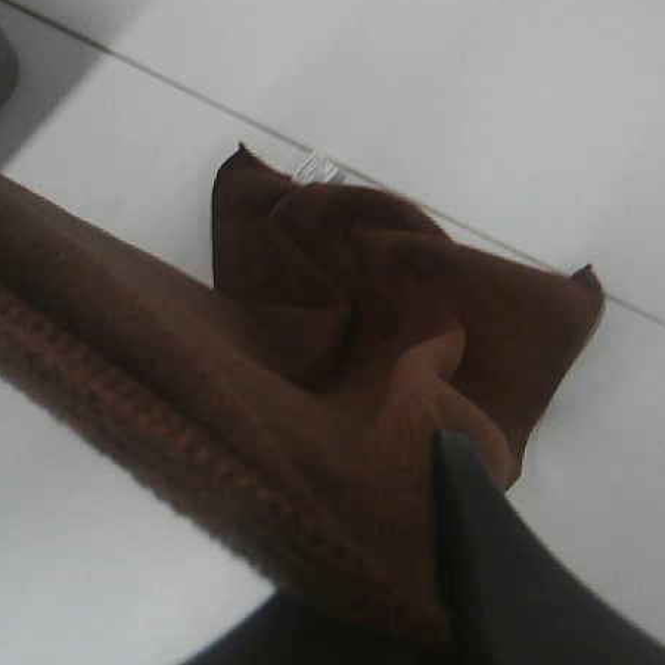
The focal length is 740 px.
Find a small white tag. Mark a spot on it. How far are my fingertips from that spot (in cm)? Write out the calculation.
Where the fingertips would meet: at (423, 489), depth ~ 12.0 cm
Small white tag: at (319, 168), depth ~ 57.4 cm
Ahead = object depth - fingertip depth = 57.4 - 12.0 = 45.4 cm
Right of the fingertips ~ -8.0 cm
Down from the fingertips ~ -13.1 cm
Straight-line distance = sqrt(ahead**2 + right**2 + down**2) = sqrt(45.4**2 + (-8.0)**2 + (-13.1)**2) = 47.9 cm
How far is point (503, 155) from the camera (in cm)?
58.4
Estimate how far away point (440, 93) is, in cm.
60.2
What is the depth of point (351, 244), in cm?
51.8
